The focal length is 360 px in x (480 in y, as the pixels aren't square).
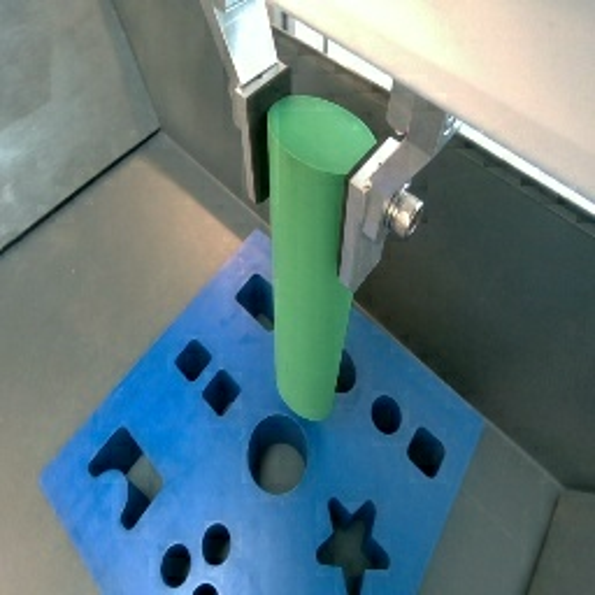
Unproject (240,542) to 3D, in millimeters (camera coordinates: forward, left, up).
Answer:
(232, 32, -119)

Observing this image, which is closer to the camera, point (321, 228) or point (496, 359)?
point (321, 228)

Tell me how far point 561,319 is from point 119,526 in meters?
0.320

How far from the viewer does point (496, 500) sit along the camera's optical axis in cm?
28.8

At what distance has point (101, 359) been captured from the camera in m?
0.348

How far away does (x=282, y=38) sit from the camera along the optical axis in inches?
11.83

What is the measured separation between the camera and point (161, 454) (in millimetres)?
257

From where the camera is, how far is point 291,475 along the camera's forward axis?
296 millimetres

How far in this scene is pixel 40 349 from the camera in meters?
0.353

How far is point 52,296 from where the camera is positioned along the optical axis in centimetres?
38.1

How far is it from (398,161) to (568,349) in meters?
0.226

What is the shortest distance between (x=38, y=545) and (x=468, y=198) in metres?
0.383

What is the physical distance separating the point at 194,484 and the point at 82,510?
7.5 cm

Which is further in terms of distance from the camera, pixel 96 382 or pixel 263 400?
pixel 96 382

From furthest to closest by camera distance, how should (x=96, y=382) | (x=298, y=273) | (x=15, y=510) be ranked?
(x=96, y=382) → (x=15, y=510) → (x=298, y=273)

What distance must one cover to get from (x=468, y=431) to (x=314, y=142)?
0.213 meters

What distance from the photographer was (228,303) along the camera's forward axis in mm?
313

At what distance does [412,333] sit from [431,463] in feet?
0.316

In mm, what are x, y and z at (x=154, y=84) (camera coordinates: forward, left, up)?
(473, 179, 210)

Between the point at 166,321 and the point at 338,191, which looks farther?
the point at 166,321

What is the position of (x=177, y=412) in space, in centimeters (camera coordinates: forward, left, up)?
(27.1, 8.5, -6.5)

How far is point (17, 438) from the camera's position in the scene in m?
0.315

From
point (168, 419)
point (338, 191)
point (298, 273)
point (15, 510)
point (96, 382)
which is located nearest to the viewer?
point (338, 191)
